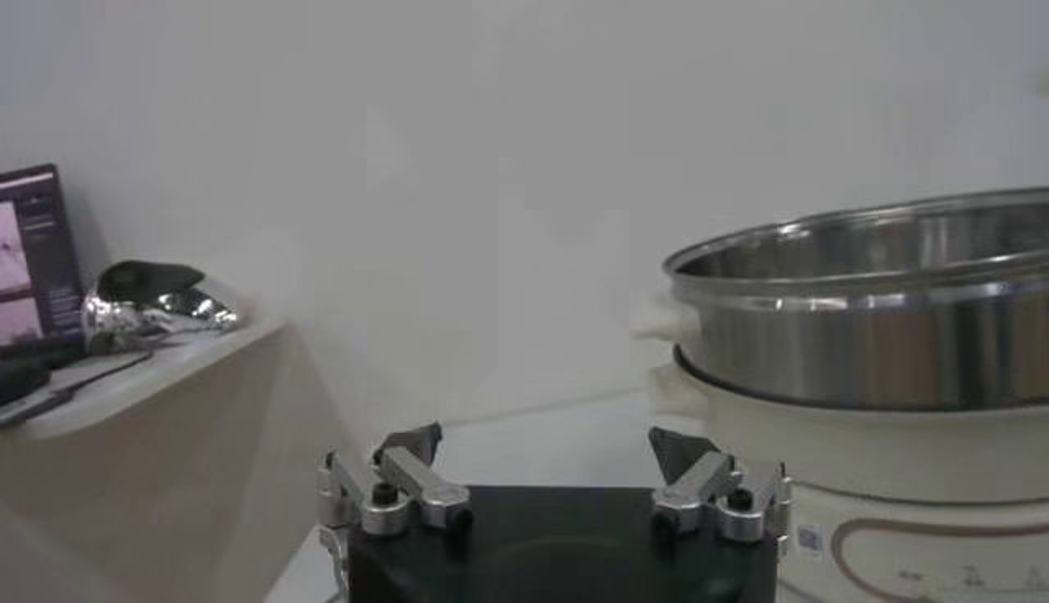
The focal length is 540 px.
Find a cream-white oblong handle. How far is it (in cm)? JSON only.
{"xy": [664, 321], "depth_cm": 36.3}
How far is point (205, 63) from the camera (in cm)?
71.6
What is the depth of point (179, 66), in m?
0.718
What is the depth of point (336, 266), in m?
0.751
